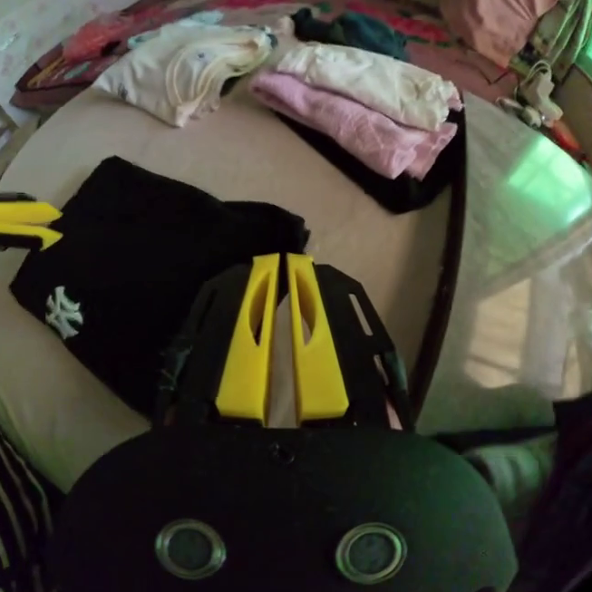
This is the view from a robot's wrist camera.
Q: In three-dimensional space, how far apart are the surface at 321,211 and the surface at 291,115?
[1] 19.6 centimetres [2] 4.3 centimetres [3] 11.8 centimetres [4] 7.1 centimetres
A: [1]
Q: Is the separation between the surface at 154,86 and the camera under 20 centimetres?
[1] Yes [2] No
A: [2]
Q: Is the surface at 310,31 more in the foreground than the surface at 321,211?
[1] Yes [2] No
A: [2]
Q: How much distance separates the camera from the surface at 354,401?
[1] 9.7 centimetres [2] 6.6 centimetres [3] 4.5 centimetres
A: [2]
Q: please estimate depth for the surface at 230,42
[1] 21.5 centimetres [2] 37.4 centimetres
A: [2]
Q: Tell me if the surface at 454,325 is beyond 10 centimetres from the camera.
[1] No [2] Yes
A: [2]
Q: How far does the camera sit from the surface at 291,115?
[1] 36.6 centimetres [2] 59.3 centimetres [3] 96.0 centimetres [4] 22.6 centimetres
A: [1]
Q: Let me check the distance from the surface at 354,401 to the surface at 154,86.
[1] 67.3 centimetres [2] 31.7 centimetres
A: [1]
